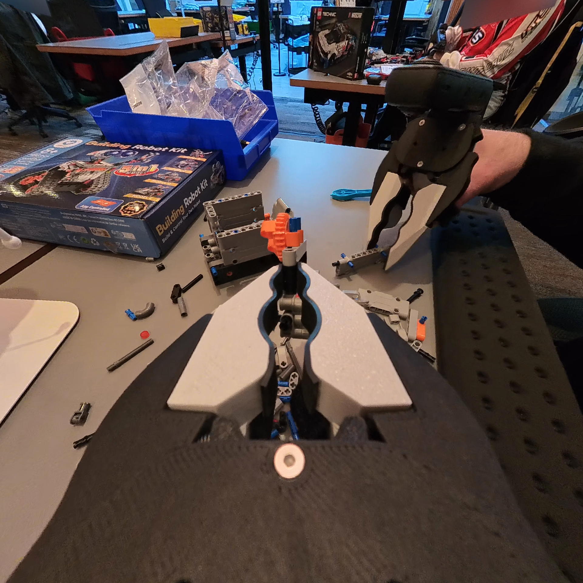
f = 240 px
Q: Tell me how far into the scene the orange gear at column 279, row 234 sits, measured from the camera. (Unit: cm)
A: 13.8 centimeters
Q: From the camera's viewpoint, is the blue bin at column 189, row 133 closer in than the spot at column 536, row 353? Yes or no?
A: no
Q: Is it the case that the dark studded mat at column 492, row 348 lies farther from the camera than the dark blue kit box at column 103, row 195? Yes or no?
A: no
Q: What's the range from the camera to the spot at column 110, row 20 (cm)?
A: 287.7 centimeters
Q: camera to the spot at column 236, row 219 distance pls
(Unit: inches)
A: 12.2 inches
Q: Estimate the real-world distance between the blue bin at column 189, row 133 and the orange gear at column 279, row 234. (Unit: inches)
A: 16.0 inches
